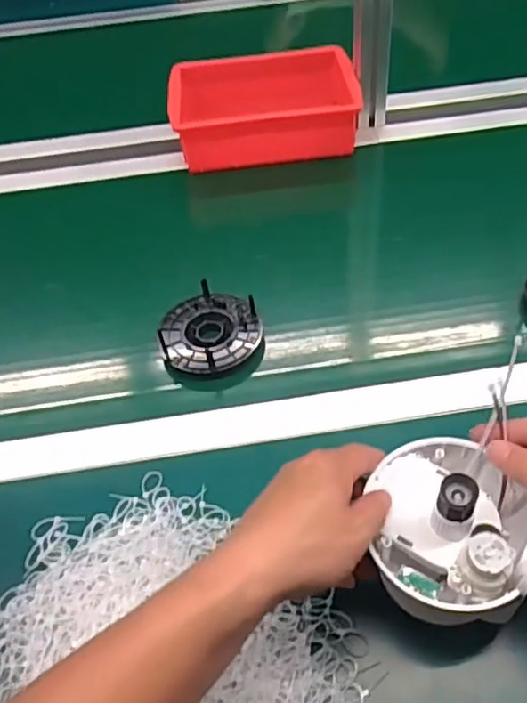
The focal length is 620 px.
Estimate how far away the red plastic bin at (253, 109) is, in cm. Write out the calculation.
Edge pixels: (168, 120), (362, 98)
Real size ≈ 26.3 cm
Size in the image = √((362 - 168)² + (120 - 98)²) = 195 px
Distance = focal length · real size / size in the image = 620 · 26.3 / 195 = 83.6 cm
